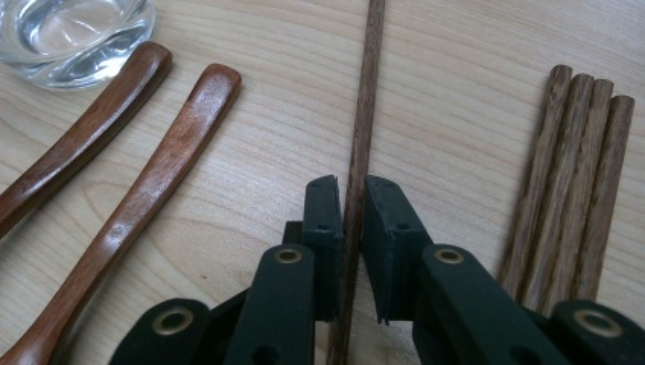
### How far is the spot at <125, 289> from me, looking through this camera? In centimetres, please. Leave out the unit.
10.7

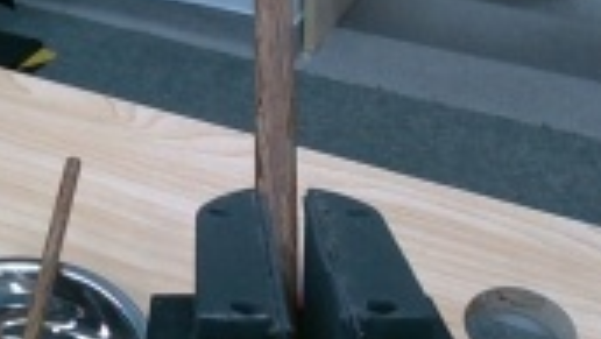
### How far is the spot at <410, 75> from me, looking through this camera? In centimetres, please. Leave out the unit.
160.6

